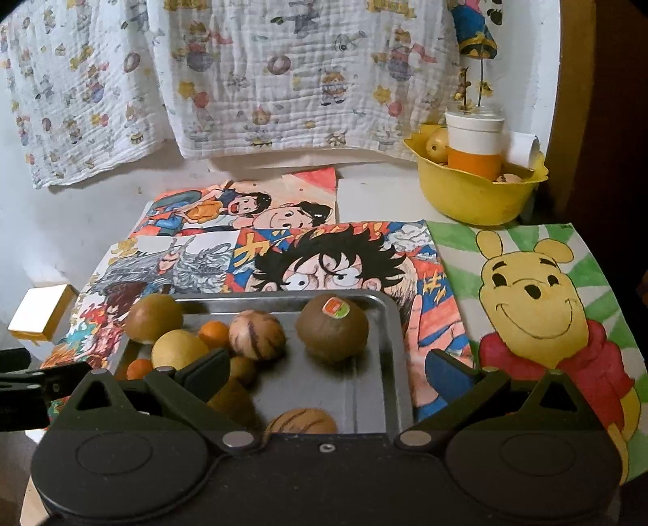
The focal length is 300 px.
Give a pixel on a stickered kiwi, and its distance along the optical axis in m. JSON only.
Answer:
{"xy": [332, 327], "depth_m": 0.252}

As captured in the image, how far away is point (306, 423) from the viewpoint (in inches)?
7.30

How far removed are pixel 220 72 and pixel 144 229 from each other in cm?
29.7

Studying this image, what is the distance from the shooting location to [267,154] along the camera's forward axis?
48.2cm

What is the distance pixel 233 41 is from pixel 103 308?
43.6 cm

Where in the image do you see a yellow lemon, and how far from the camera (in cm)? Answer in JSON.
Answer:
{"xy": [178, 349], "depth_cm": 23.7}

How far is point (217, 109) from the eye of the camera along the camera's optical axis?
0.400 metres

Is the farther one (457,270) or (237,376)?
(457,270)

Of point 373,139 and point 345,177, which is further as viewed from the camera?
point 345,177

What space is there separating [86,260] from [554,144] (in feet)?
3.857

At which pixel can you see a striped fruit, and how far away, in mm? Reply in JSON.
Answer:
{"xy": [256, 334], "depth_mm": 256}

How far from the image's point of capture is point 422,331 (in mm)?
276

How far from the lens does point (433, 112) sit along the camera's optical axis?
41.7 centimetres

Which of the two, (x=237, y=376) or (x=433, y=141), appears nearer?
(x=237, y=376)

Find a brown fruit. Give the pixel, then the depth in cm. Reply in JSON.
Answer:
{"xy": [153, 318], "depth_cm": 27.4}

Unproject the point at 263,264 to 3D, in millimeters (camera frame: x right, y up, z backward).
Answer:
(-82, 19, -381)

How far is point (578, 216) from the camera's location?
1.224ft

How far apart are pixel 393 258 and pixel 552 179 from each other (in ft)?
1.085

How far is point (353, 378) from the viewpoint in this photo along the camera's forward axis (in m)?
0.258

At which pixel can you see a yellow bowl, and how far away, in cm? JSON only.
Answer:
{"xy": [474, 194], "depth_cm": 33.6}

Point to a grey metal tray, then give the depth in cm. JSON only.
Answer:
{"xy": [389, 364], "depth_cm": 25.5}

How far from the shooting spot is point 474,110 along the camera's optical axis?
306mm

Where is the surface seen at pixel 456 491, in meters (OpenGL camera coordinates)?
(0.022, -0.036, -0.039)
